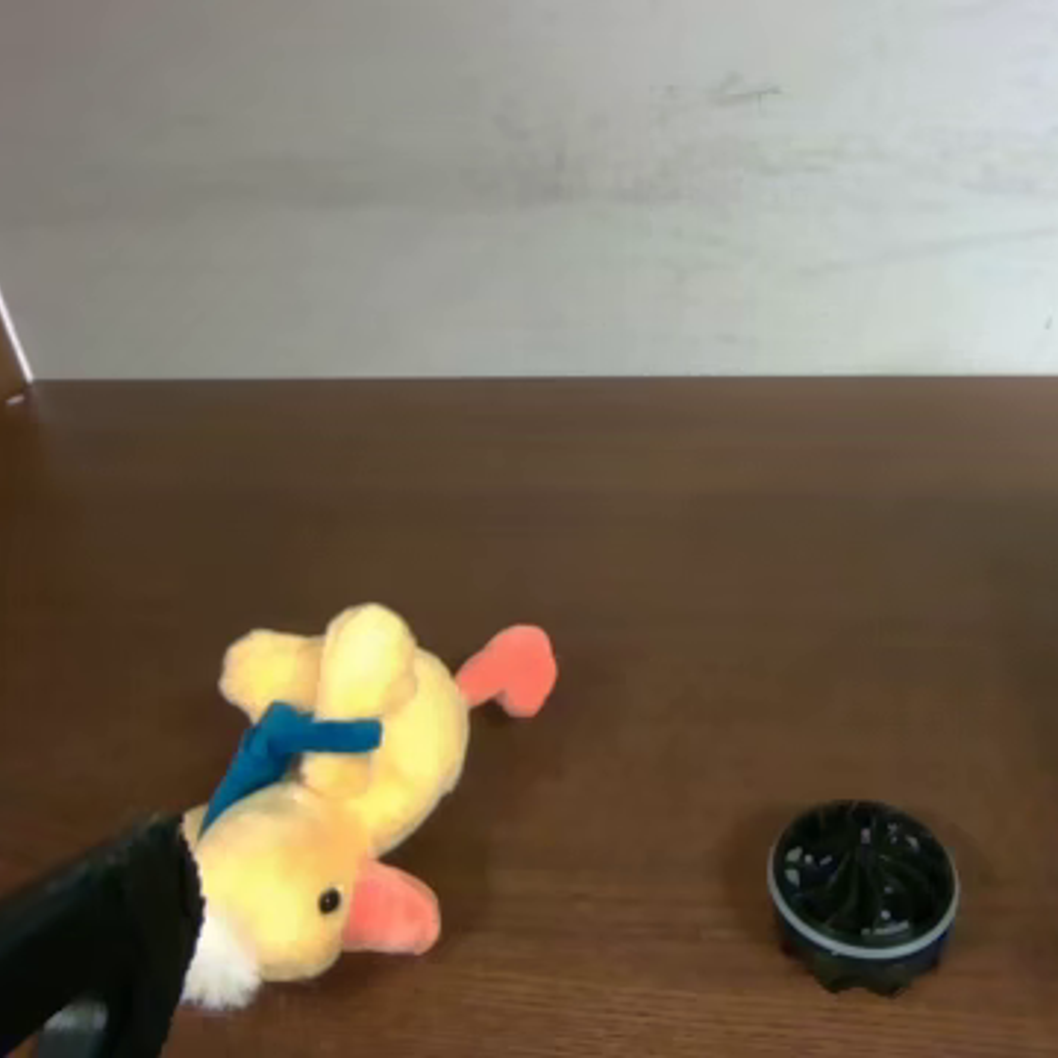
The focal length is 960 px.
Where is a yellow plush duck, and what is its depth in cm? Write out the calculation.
Location: (351, 700)
Endpoints: (315, 973), (401, 622)
Span in pixels = sqrt((401 - 315)^2 + (973 - 622)^2) = 361 px
Actual span ≈ 9.8 cm
Depth = focal length * actual span / span in pixels = 960 * 9.8 / 361 = 26.1 cm
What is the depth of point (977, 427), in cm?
54.3
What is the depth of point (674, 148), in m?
0.558
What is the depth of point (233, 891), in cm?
24.0
